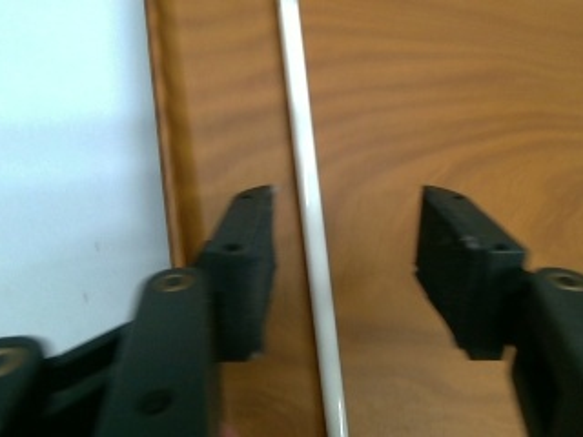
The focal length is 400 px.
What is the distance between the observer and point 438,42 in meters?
0.15

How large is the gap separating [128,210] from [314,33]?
0.09 m

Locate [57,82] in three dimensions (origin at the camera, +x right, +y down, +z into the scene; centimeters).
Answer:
(-6.8, -3.9, 11.9)

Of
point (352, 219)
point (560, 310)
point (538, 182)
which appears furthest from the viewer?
point (538, 182)

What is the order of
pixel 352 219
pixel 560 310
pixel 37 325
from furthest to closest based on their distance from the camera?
1. pixel 352 219
2. pixel 37 325
3. pixel 560 310

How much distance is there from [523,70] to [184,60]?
14.1cm

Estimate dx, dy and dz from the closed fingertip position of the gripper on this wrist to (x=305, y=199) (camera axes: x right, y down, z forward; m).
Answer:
(-0.014, -0.008, 0.008)

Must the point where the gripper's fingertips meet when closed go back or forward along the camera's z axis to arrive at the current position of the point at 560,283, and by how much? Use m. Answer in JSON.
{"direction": "back", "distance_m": 0.042}

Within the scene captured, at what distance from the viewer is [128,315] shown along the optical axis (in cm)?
10.5

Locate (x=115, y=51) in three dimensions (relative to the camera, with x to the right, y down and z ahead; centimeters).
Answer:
(-5.4, -5.2, 12.7)

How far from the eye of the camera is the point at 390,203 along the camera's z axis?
0.13 meters

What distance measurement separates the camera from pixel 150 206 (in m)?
0.12

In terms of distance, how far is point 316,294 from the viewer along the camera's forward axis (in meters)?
0.11

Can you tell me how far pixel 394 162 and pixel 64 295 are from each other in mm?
104

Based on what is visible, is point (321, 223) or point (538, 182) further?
point (538, 182)

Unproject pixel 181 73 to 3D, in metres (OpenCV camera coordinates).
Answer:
(-0.034, -0.045, 0.126)

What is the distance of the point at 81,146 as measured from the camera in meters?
0.12

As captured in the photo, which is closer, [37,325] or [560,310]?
[560,310]

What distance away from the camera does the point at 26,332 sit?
0.324 ft

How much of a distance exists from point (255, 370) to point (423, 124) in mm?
101

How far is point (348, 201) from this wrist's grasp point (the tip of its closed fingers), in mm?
15

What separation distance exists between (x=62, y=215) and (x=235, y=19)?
83 millimetres

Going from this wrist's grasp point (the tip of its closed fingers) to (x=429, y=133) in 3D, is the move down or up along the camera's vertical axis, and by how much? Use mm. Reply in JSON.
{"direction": "up", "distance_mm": 33}

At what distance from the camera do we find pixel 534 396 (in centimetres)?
6.4

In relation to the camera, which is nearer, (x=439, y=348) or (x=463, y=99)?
(x=439, y=348)

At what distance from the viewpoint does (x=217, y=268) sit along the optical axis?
0.242ft
